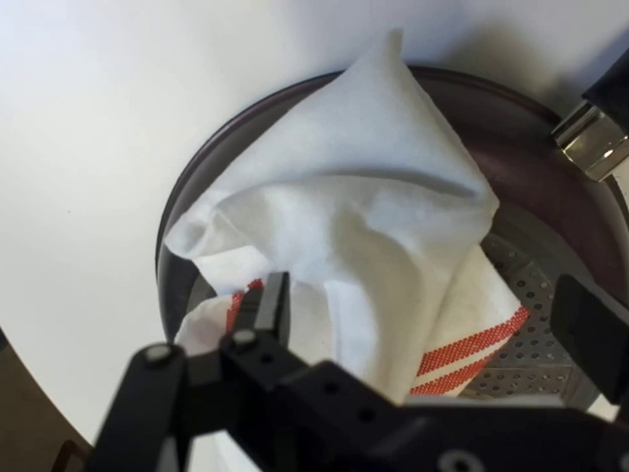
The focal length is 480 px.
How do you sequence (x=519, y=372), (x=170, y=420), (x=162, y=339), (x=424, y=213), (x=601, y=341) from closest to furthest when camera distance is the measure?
(x=170, y=420), (x=601, y=341), (x=424, y=213), (x=519, y=372), (x=162, y=339)

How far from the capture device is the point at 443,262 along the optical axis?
0.19 metres

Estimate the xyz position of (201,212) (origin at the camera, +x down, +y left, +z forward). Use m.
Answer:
(-0.011, 0.052, 0.221)

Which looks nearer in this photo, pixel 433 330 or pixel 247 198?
pixel 247 198

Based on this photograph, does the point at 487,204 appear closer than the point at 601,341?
No

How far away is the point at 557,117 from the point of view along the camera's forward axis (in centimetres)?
24.5

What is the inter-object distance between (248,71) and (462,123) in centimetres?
12.3

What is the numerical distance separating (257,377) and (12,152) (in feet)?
0.94

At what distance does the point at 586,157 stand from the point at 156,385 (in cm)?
21.8

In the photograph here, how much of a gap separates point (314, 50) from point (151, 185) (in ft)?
0.44

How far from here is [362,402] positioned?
0.09m

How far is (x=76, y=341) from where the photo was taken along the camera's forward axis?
0.38 m

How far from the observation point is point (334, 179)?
0.20m

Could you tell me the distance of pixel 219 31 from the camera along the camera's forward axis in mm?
265

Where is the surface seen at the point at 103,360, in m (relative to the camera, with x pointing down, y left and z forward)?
(0.098, 0.166, 0.384)

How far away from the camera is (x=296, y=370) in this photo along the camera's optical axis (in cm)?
10.1

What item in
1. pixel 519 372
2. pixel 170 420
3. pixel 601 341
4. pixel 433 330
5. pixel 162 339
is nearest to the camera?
pixel 170 420

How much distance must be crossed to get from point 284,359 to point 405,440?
0.127 feet

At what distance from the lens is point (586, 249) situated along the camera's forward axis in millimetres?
228

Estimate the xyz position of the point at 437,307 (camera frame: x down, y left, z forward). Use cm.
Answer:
(3.1, -5.2, 20.4)

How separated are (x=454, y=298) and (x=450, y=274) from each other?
0.074ft

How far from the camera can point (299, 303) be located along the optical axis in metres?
0.21

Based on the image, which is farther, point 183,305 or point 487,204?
point 183,305
